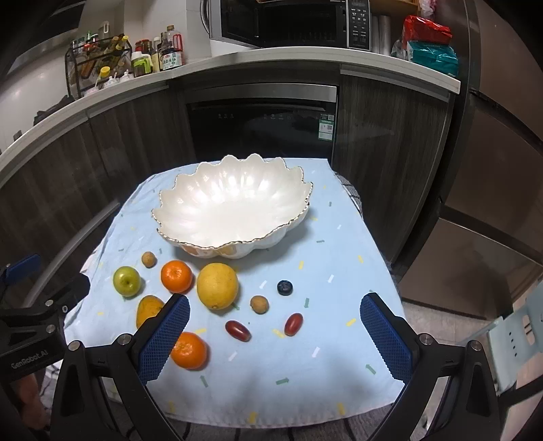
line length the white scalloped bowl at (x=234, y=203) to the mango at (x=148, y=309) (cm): 26.8
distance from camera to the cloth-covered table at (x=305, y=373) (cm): 19.4
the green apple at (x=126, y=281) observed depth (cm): 24.8
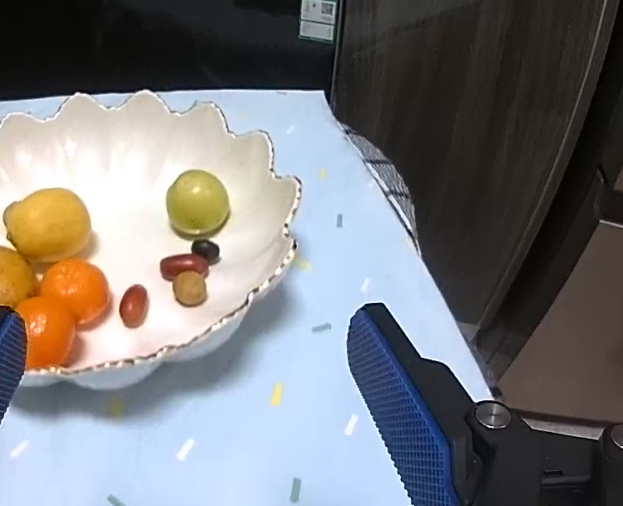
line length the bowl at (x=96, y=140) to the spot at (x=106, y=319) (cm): 17.4
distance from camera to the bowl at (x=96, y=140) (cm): 40.5
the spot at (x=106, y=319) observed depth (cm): 31.9
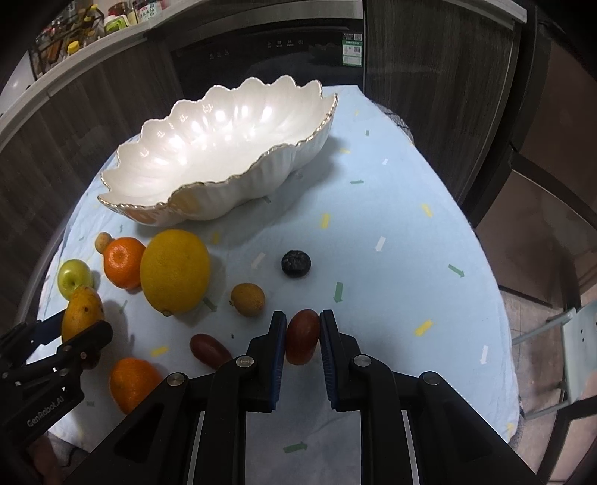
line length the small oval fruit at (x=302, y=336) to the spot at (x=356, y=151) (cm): 21.8
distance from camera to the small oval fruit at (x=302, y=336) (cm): 10.8
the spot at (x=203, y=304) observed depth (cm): 16.0
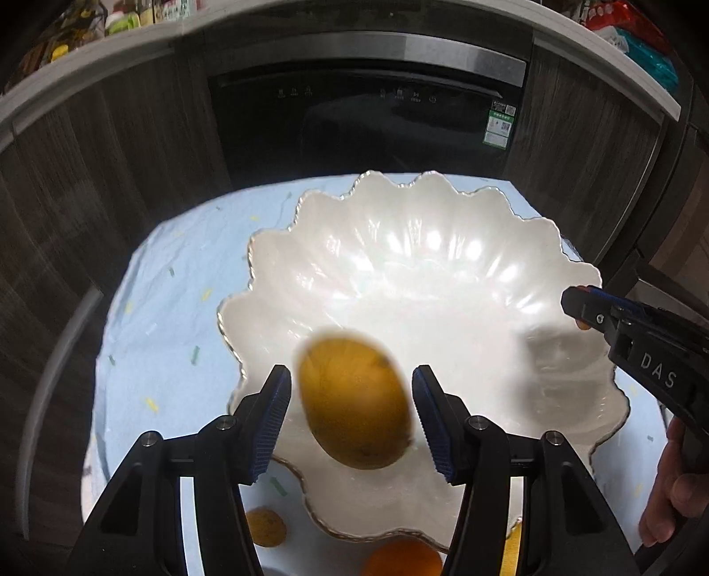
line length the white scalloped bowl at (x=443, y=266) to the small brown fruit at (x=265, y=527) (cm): 24.8
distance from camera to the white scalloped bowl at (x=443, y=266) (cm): 24.1
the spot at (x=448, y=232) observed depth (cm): 24.1
